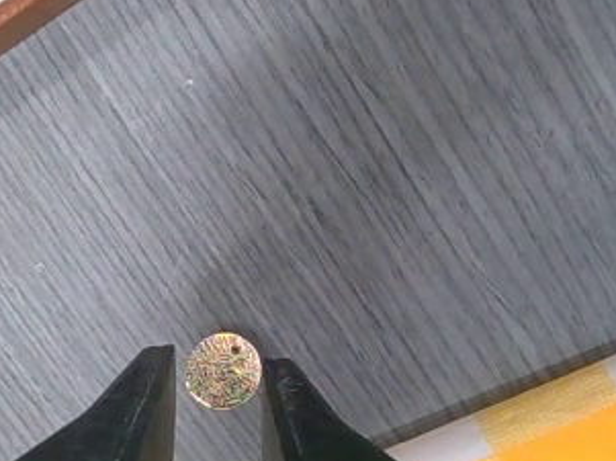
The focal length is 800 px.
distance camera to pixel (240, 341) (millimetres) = 162
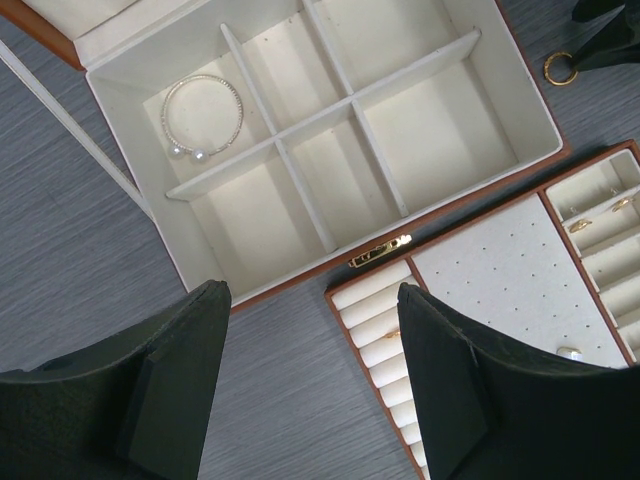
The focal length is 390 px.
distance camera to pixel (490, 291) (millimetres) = 248
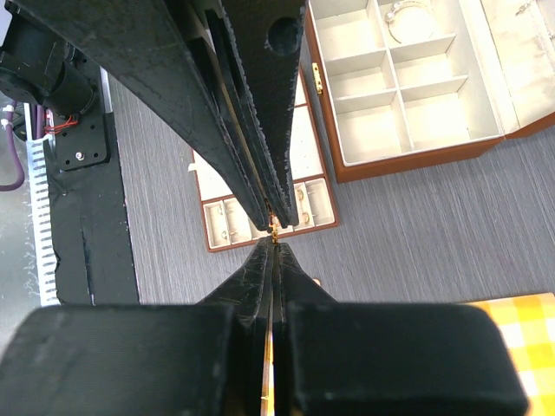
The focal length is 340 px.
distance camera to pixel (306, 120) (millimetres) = 408
